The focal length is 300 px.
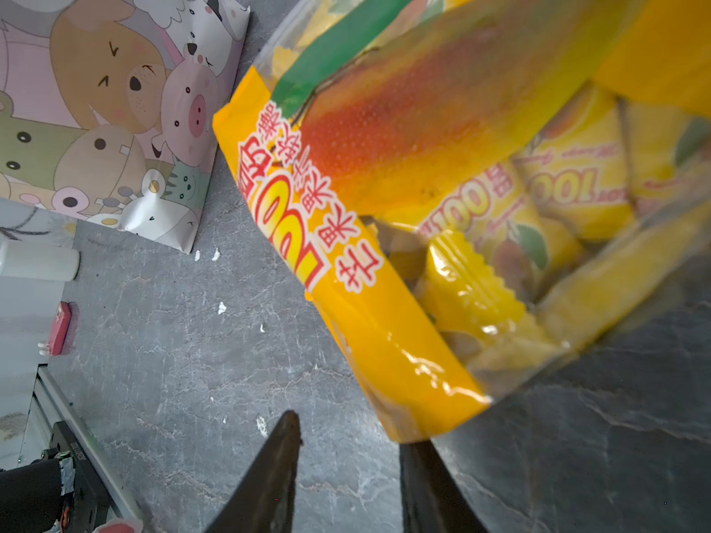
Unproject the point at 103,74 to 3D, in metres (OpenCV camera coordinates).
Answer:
(-0.142, -0.102, 0.162)

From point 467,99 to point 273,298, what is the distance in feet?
0.49

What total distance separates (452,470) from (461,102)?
11.9 cm

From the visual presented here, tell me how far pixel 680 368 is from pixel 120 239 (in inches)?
19.22

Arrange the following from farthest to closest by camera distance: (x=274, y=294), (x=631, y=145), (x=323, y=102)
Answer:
(x=274, y=294) > (x=323, y=102) > (x=631, y=145)

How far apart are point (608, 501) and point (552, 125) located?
0.10m

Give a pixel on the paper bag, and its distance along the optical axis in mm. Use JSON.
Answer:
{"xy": [93, 116], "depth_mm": 163}

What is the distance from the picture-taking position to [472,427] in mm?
115

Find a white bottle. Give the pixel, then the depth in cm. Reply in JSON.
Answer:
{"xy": [32, 261], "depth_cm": 43.2}

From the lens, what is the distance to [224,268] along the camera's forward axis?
0.23m

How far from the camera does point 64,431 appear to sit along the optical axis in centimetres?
37.1

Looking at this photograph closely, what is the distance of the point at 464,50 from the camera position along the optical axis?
7.6cm

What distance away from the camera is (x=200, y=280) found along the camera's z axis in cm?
24.4

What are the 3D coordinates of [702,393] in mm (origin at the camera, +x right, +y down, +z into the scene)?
(92, 32, 84)

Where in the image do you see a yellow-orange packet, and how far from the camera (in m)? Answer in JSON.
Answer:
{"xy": [392, 193], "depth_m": 0.080}

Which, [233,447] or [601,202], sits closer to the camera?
[601,202]

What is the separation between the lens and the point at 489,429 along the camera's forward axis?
0.368 ft

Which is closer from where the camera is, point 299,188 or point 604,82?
point 604,82

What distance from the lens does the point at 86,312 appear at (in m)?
0.42

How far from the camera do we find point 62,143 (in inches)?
6.23
